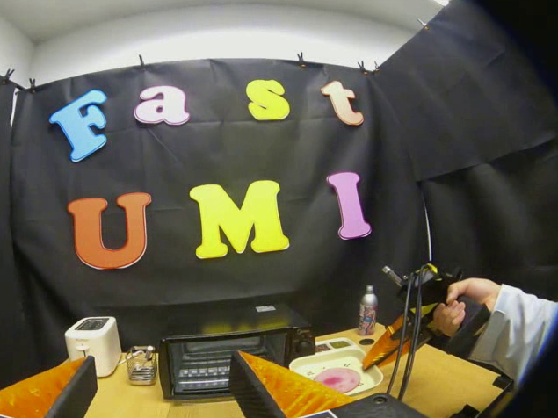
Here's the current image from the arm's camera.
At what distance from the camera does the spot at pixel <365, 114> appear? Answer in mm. 1174
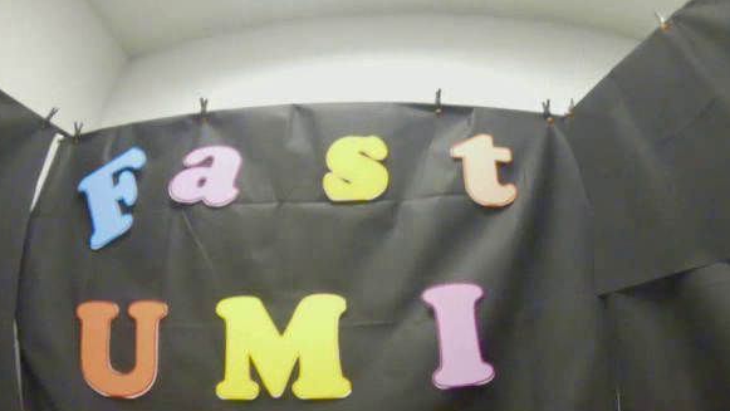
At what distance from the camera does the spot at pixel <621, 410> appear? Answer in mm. 806
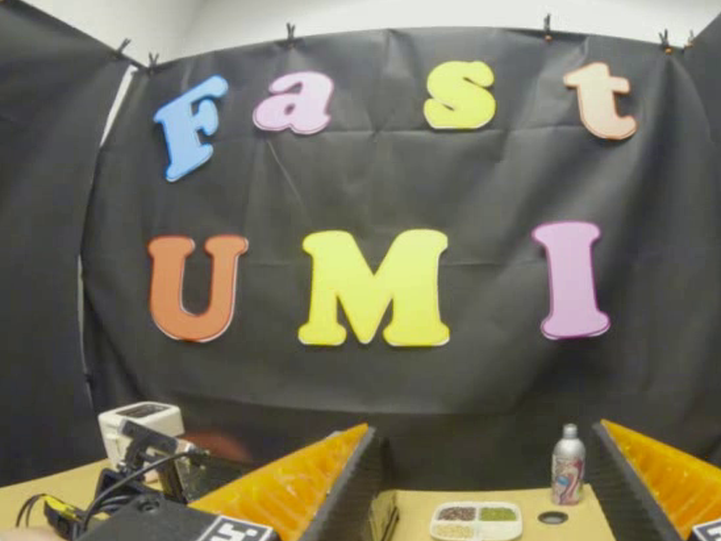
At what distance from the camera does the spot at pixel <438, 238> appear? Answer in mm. 987
